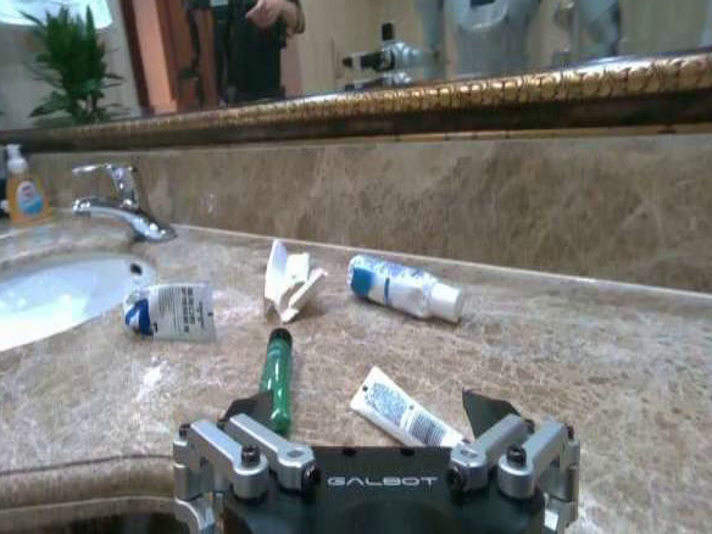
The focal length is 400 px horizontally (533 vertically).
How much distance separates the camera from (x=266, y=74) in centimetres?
180.0

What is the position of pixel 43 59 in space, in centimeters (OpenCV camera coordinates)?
(-103.2, -51.4, 128.0)

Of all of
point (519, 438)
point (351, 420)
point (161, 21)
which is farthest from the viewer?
point (161, 21)

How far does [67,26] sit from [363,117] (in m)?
1.28

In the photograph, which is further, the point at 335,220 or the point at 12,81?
the point at 12,81

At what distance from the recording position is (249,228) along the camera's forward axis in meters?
0.75

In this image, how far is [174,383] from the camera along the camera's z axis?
1.275 feet

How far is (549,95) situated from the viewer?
410mm

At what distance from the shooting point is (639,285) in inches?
17.15

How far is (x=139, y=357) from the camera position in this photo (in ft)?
1.42

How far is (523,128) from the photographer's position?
0.46m

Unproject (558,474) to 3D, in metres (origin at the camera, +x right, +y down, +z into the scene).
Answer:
(0.083, 0.064, 0.161)

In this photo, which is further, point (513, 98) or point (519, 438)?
point (513, 98)

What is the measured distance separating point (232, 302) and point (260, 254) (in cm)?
15.0

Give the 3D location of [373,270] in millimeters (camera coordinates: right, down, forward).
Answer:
(20, 3, 458)

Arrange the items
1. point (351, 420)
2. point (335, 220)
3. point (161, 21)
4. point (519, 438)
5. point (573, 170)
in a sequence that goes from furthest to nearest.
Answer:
point (161, 21)
point (335, 220)
point (573, 170)
point (351, 420)
point (519, 438)

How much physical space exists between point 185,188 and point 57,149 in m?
0.50

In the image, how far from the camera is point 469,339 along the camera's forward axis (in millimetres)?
390

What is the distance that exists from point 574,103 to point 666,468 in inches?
10.69

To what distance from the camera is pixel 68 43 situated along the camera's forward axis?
126.5cm

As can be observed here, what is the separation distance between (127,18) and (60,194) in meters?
1.05

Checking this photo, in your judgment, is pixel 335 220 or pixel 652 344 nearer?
pixel 652 344

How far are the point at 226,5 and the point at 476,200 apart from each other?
59.36 inches
